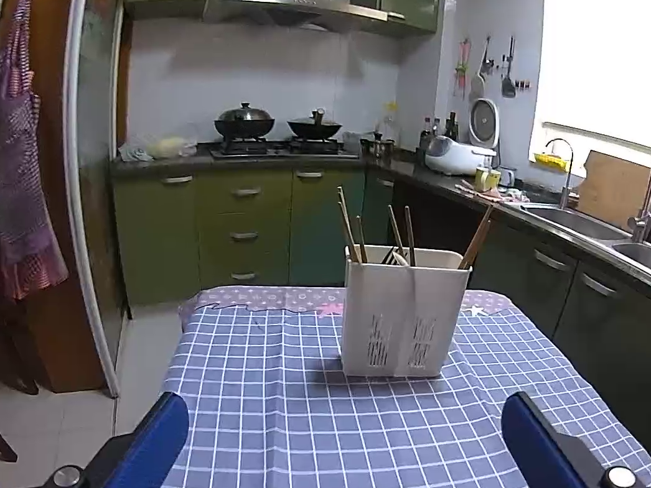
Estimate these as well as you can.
the white utensil holder width - 14 cm
depth to the white utensil holder - 45 cm
the blue checked cloth range from camera - 39 cm
